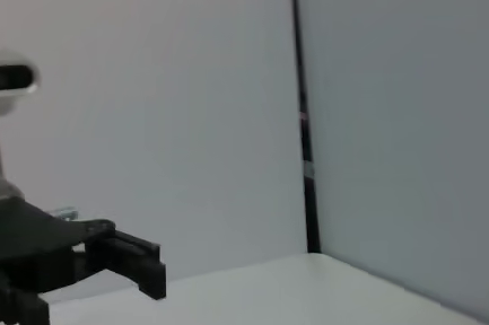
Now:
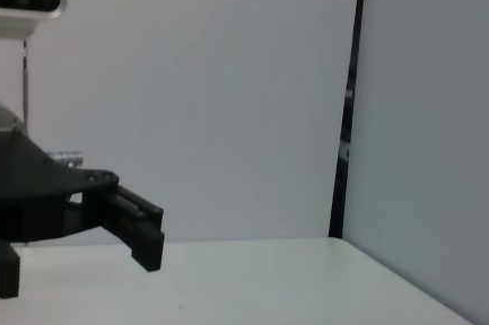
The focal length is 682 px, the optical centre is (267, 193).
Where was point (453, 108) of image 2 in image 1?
[399, 115]
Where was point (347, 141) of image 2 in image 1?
[309, 161]
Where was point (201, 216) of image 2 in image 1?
[185, 253]
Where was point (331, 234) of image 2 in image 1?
[310, 250]
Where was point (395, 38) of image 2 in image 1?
[337, 59]
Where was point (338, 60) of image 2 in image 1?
[288, 87]
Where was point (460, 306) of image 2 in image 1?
[438, 295]
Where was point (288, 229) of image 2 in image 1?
[269, 252]
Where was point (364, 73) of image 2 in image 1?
[314, 95]
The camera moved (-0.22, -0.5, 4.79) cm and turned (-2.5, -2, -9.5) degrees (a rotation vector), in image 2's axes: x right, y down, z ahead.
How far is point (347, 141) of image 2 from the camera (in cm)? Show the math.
Match in image 1: (309, 161)
Lens distortion: small
Without the rotation = (309, 161) rotated by (2.5, 2, 9.5) degrees = (340, 140)
Parallax in x = 340 - 347 = -7 px, too small to triangulate
Depth ≈ 95.3 cm
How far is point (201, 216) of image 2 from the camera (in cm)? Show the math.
Match in image 1: (185, 253)
Lens distortion: small
Without the rotation = (185, 253) rotated by (2.5, 2, 9.5) degrees = (203, 211)
Parallax in y = 211 - 216 = -5 px, too small to triangulate
Depth ≈ 88.7 cm
